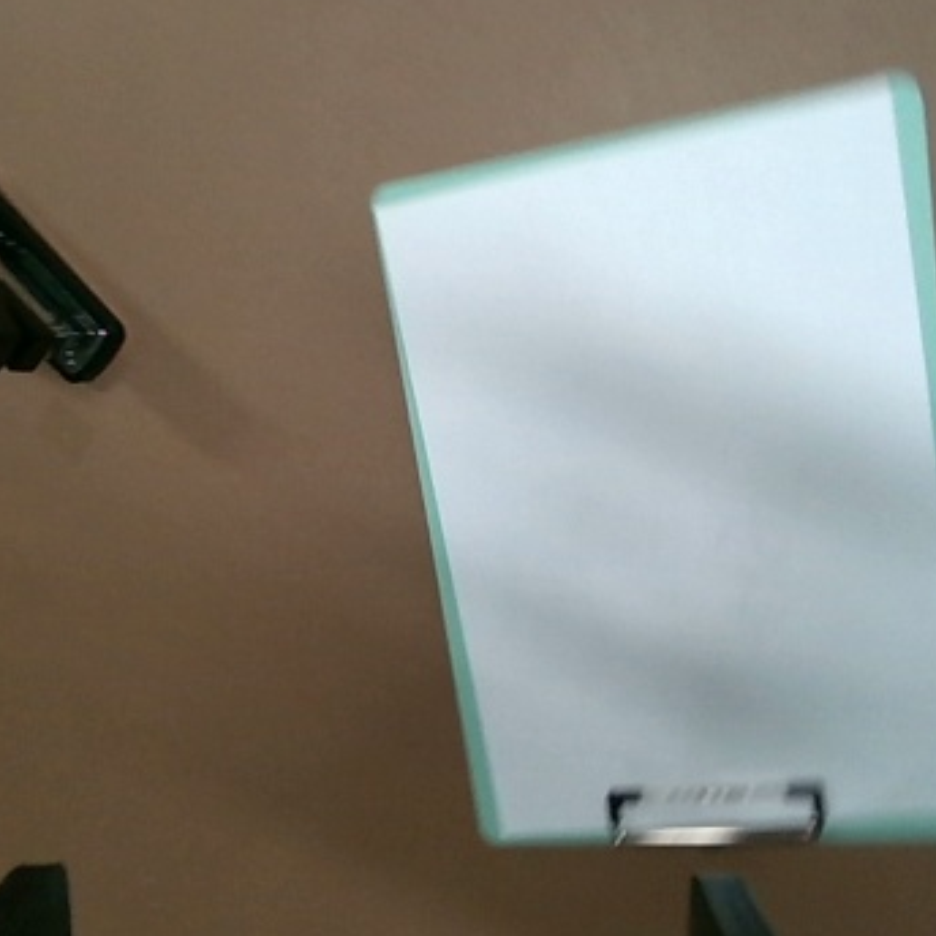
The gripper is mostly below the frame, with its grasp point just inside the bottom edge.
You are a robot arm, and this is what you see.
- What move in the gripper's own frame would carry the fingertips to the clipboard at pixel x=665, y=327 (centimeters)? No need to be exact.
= 10 right, 11 up, 28 forward
